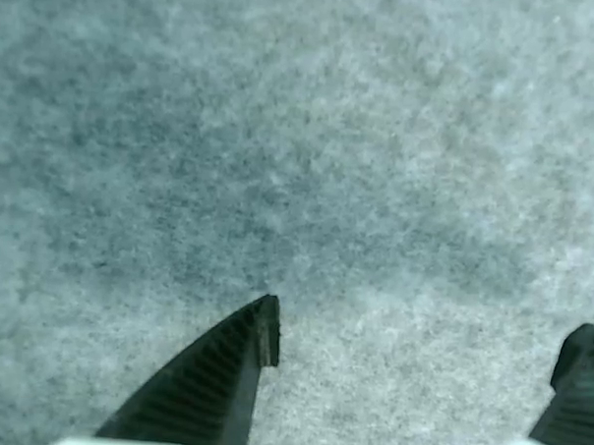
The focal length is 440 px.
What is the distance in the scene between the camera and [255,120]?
0.368 ft

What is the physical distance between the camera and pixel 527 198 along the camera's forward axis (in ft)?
0.383

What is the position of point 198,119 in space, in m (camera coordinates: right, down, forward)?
(-0.025, -0.026, 0.113)

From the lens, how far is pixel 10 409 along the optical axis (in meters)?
0.131

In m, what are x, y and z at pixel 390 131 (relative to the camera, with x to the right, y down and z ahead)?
(0.024, -0.023, 0.112)

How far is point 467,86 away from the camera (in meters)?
0.110

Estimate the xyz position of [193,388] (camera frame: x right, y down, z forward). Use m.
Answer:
(-0.020, 0.032, 0.087)

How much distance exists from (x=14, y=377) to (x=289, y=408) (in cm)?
7.9

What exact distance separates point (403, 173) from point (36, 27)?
96 mm

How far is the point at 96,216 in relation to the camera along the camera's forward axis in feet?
0.390

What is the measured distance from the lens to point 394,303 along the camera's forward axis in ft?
0.404

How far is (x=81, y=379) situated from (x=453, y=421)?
11.0 centimetres

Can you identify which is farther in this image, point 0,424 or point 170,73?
point 0,424

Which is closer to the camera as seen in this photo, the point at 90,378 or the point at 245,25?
the point at 245,25

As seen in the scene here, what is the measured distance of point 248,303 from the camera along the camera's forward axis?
0.405 feet

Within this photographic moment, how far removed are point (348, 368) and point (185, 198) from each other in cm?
6.7

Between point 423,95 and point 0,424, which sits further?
point 0,424

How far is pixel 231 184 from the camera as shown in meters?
0.116

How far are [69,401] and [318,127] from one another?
0.106 m

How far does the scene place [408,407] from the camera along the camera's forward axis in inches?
5.15

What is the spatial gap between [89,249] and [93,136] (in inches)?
1.18
